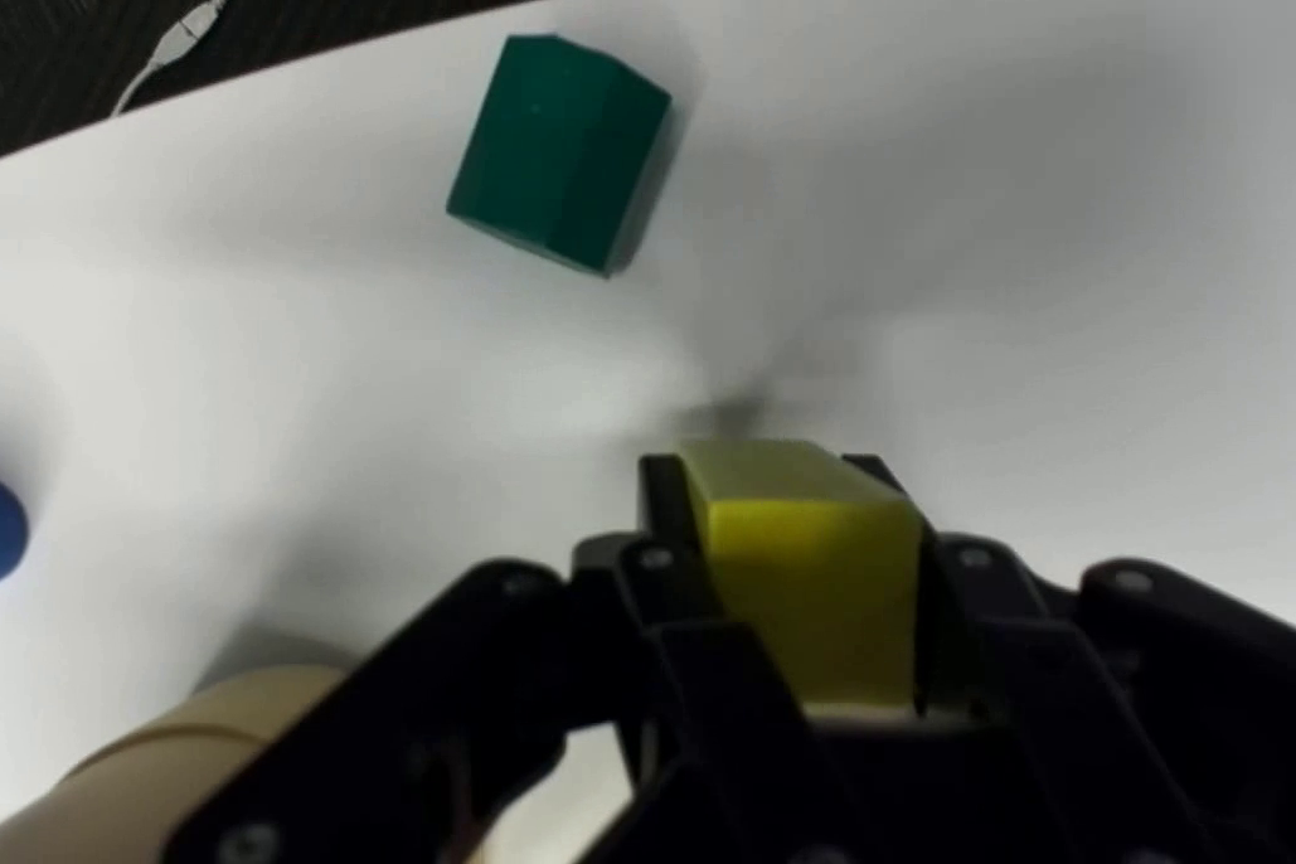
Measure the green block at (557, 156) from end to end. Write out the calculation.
Real size ≈ 4.2 cm
Edges: (525, 249), (595, 52)
Apparent size = sqrt((595 - 525)^2 + (249 - 52)^2) = 209 px
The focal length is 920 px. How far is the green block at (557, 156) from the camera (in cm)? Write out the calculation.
Distance = focal length * real size / apparent size = 920 * 4.2 / 209 = 18.5 cm
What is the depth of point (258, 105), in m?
0.23
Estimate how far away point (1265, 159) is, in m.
0.20
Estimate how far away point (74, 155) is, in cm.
23.6
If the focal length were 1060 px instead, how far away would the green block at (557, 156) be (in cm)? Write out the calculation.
Distance = focal length * real size / apparent size = 1060 * 4.2 / 209 = 21.3 cm
